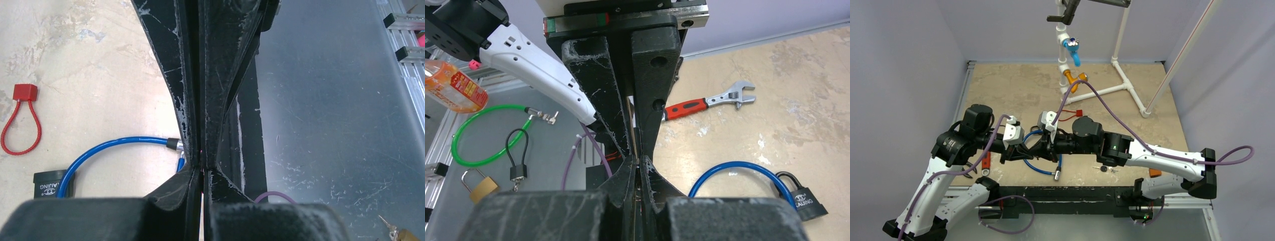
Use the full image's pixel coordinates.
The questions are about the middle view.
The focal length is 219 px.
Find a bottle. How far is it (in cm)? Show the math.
Location: (453, 85)
Edge pixels: (442, 104), (461, 71)
Span in the image = sqrt((461 - 442)^2 + (104 - 71)^2) = 38 px
Real span: about 10.5 cm
Depth = focal length * real span / span in the image = 219 * 10.5 / 38 = 60.5 cm
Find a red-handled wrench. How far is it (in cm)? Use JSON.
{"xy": [705, 103], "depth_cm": 52.1}
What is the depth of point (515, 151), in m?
0.548
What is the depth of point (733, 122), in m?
0.498
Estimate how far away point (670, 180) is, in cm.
45.5
